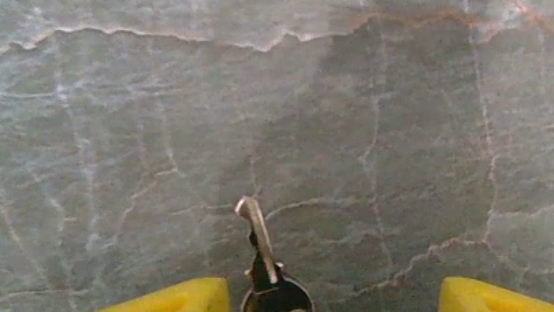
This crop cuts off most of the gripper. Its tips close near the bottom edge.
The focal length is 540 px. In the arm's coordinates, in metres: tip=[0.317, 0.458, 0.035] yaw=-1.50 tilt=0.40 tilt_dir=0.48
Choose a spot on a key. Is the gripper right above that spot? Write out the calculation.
Key: at (266, 274)
Spot straight below the gripper: (344, 275)
Gap right in the picture: about -0.015 m
Gap up in the picture: about 0.000 m
Picture right, in the arm's axes = (cos(yaw), sin(yaw)) = (cos(-1.50), sin(-1.50)) = (0.071, -0.997)
Picture up, in the arm's axes = (-sin(yaw), cos(yaw)) = (0.997, 0.071)
Move = gap right * picture right + gap up * picture up = -0.015 * (0.071, -0.997) + 0.000 * (0.997, 0.071) = (-0.001, 0.015) m
Goal = tip + move = (0.317, 0.458) + (-0.001, 0.015) = (0.316, 0.473) m
Length of the move = sqrt((-0.001)^2 + 0.015^2) = 0.015 m
Lined up (within 0.02 m)? 0.015 < 0.02, so yes
